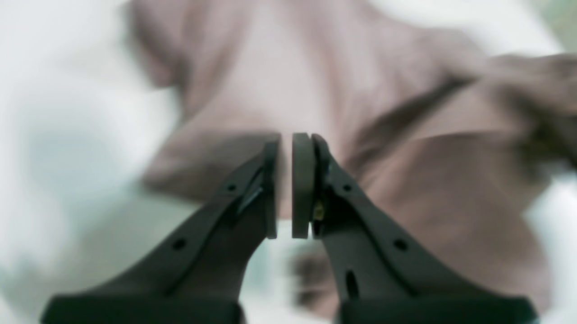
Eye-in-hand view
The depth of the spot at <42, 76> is 14 centimetres.
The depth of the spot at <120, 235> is 12 centimetres.
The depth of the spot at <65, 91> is 14 centimetres.
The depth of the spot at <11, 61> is 13 centimetres.
